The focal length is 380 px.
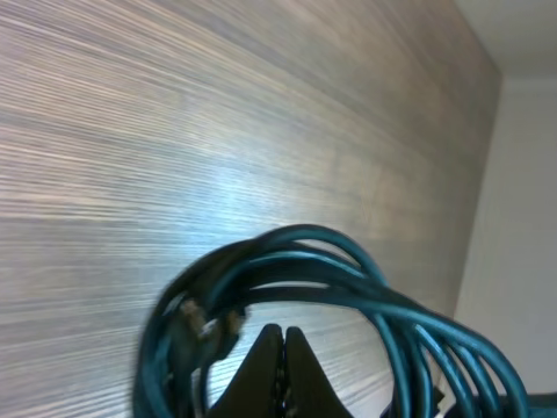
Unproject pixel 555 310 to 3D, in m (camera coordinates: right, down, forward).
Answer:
(0.554, 0.203, 0.732)

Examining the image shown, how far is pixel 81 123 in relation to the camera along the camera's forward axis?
0.780 ft

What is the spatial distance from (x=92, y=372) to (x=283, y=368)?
0.253 meters

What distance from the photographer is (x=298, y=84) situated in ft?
1.212

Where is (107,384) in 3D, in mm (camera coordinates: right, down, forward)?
(-127, 130, 279)

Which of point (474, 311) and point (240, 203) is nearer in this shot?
point (240, 203)

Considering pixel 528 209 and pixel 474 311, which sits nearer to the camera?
pixel 528 209

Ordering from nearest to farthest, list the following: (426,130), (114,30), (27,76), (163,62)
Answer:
1. (27,76)
2. (114,30)
3. (163,62)
4. (426,130)

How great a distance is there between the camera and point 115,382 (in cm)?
28.3

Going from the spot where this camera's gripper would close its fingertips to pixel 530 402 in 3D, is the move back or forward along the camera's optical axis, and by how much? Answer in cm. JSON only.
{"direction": "forward", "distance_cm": 3.4}

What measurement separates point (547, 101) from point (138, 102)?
852 millimetres

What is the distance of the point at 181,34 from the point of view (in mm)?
275

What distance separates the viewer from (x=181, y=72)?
0.280 m

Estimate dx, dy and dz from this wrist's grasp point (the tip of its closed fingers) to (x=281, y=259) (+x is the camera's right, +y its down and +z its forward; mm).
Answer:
(0, -17, 29)

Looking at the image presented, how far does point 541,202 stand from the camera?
0.765 meters

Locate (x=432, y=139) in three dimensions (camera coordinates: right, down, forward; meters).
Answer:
(0.253, -0.114, 0.612)

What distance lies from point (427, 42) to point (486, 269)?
1.736ft

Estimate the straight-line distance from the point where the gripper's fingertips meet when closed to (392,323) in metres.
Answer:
0.039

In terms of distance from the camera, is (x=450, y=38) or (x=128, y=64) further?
(x=450, y=38)

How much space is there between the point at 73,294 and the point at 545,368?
86.9 cm

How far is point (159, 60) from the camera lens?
267mm

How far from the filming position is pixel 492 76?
2.540 feet

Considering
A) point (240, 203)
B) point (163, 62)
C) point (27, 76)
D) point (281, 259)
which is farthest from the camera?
point (240, 203)

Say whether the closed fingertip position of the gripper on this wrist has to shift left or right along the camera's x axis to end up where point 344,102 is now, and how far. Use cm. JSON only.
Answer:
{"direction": "right", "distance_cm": 7.3}

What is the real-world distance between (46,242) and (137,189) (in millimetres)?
66

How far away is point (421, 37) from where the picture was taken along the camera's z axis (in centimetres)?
52.9

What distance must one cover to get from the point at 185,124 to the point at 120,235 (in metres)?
0.094
